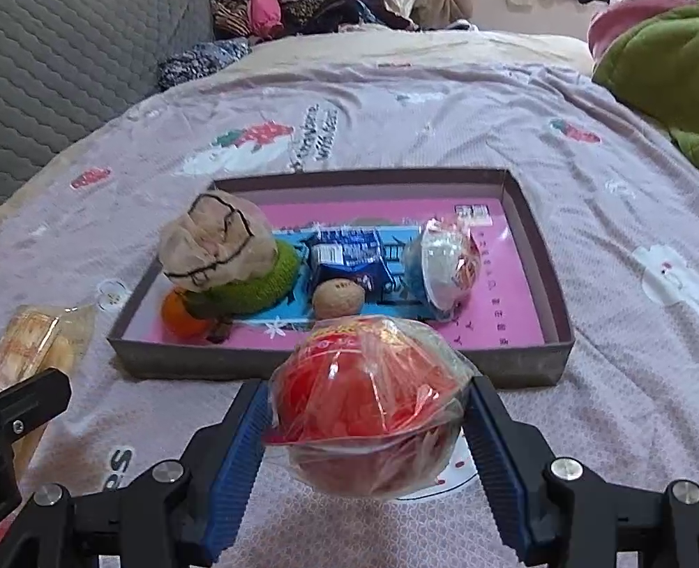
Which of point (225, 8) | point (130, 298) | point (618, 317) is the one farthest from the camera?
point (225, 8)

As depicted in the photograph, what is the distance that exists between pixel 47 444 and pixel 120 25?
120.7 cm

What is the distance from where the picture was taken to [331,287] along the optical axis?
28.0 centimetres

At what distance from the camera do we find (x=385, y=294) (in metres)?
0.307

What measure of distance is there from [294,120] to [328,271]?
15.61 inches

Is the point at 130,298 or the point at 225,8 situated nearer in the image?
the point at 130,298

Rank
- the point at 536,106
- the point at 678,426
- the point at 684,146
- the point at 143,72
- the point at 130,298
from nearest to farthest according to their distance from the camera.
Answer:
the point at 678,426 < the point at 130,298 < the point at 684,146 < the point at 536,106 < the point at 143,72

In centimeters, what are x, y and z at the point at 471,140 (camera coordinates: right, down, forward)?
(15.1, -17.9, 49.8)

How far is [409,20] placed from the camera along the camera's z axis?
74.74 inches

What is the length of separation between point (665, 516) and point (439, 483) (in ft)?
0.467

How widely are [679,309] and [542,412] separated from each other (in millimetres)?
149

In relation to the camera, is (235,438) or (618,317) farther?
(618,317)

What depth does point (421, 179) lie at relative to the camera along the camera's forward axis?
0.400 m

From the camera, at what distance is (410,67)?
0.773m

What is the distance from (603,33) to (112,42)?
1.211m

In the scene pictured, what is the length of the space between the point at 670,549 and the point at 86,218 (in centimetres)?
57.4

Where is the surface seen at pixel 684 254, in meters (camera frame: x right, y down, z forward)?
(0.299, -0.025, 0.296)

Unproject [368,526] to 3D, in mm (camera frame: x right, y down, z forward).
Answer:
(8, 112, 175)

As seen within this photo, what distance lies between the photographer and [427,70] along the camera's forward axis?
29.53 inches

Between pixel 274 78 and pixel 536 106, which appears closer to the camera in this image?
pixel 536 106

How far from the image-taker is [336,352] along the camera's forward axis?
0.357ft

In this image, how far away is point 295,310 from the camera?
0.305m

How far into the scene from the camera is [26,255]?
405 mm
